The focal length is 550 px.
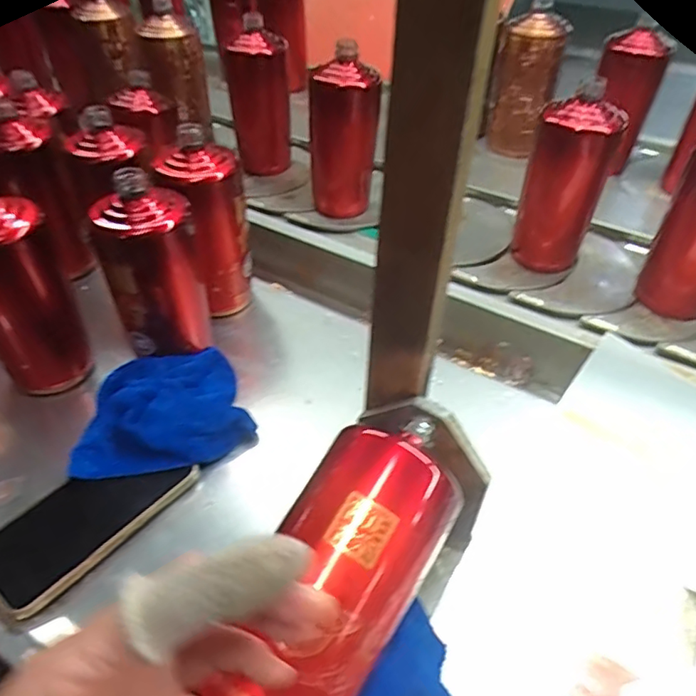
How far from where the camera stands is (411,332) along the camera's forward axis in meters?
0.330

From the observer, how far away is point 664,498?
0.457 m

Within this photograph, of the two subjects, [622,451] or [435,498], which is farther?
[622,451]

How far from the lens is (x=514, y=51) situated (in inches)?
27.17

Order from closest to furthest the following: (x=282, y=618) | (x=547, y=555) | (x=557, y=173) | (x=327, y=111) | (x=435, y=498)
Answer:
(x=282, y=618), (x=435, y=498), (x=547, y=555), (x=557, y=173), (x=327, y=111)

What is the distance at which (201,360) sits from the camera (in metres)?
0.523

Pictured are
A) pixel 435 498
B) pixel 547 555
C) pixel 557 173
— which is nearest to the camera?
pixel 435 498

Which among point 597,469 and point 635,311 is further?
point 635,311

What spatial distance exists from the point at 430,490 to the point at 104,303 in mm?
522

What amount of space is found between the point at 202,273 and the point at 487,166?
0.442m

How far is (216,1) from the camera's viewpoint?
869mm

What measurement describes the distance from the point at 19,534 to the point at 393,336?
31.4cm

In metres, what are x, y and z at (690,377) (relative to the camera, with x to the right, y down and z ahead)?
(0.310, 0.027, 0.499)

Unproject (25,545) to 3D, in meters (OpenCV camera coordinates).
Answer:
(-0.236, 0.145, 0.404)

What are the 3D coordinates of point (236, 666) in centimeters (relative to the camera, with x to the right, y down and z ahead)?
(-4.3, 12.2, 21.1)

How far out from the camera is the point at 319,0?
2.940 ft

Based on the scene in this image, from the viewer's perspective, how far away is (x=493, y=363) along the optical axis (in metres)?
0.599

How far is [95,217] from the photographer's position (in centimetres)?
46.3

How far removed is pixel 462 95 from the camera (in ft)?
0.759

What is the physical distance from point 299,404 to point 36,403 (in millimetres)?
261

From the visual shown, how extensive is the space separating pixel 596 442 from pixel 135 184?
448 mm

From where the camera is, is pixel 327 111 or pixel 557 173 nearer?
pixel 557 173

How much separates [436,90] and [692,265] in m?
0.420
